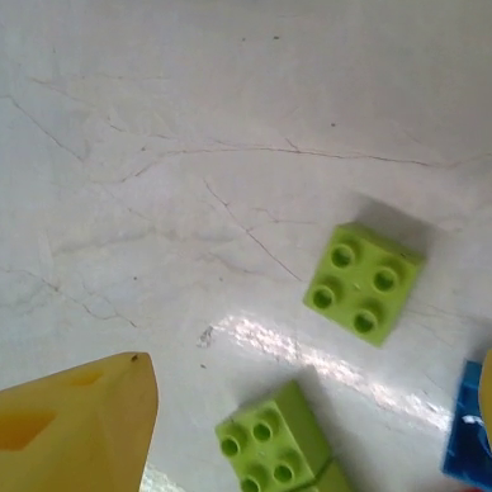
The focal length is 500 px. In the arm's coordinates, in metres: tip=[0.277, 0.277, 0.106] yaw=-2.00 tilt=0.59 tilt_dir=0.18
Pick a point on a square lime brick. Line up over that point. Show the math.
Square lime brick: pixel (364, 282)
Where the gripper would land: (397, 298)
Error right in the image ≈ -0.011 m
Error up in the image ≈ 0.005 m
Image right, in the arm's axes = (cos(yaw), sin(yaw)) = (cos(-2.00), sin(-2.00)) = (-0.416, -0.909)
Image up, in the arm's axes = (-sin(yaw), cos(yaw)) = (0.909, -0.416)
Move = error right × image right + error up × image up = -0.011 × (-0.416, -0.909) + 0.005 × (0.909, -0.416) = (0.009, 0.008) m
Target = tip + move = (0.277, 0.277) + (0.009, 0.008) = (0.286, 0.285) m
Length of the move = √(0.009² + 0.008²) = 0.012 m
Already lined up (within 0.02 m)? 0.012 < 0.02, so yes
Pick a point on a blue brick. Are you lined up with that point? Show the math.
Blue brick: pixel (462, 446)
Where the gripper would land: (397, 298)
Error right in the image ≈ 0.020 m
Error up in the image ≈ -0.047 m
Image right, in the arm's axes = (cos(yaw), sin(yaw)) = (cos(-2.00), sin(-2.00)) = (-0.416, -0.909)
Image up, in the arm's axes = (-sin(yaw), cos(yaw)) = (0.909, -0.416)
Move = error right × image right + error up × image up = 0.020 × (-0.416, -0.909) + (-0.047) × (0.909, -0.416) = (-0.051, 0.001) m
Target = tip + move = (0.277, 0.277) + (-0.051, 0.001) = (0.226, 0.278) m
Length of the move = √((-0.051)² + 0.001²) = 0.051 m
Lined up (within 0.02 m)? 0.051 ≥ 0.02, so no
